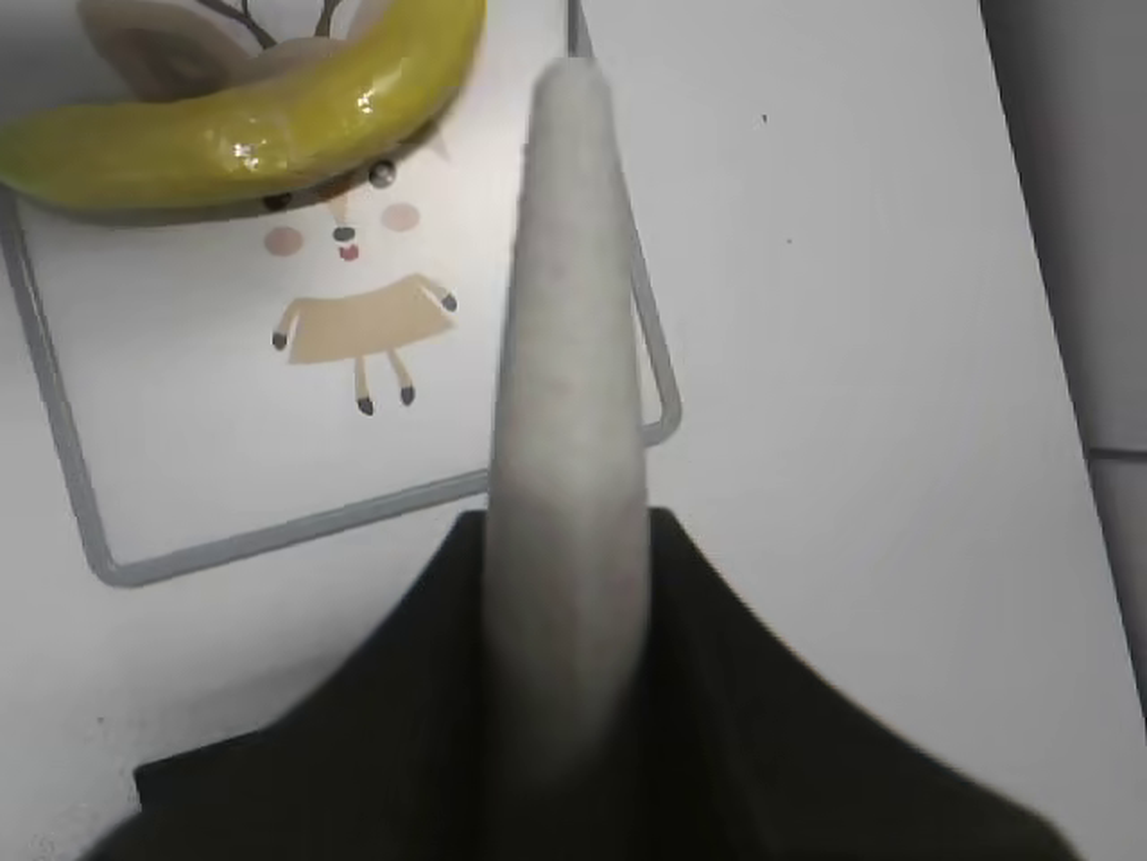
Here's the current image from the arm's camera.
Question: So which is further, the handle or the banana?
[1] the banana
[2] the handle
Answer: 1

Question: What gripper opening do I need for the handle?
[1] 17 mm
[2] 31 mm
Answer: 1

